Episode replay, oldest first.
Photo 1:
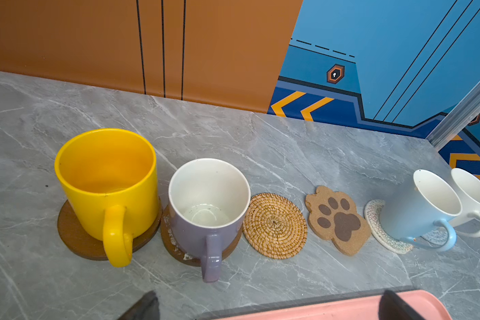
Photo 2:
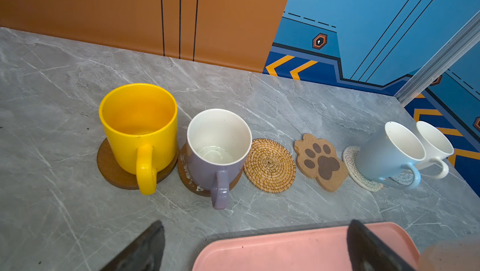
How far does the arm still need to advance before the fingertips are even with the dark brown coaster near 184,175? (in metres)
Approximately 0.170m.

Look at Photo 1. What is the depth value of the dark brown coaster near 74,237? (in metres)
Approximately 0.258m.

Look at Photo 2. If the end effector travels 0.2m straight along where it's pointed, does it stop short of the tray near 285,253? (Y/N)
N.

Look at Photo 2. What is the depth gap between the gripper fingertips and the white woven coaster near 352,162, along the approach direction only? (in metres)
Approximately 0.285m.

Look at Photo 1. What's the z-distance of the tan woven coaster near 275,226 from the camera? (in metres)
Approximately 0.356m.

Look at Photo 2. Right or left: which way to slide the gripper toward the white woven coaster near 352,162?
Right.

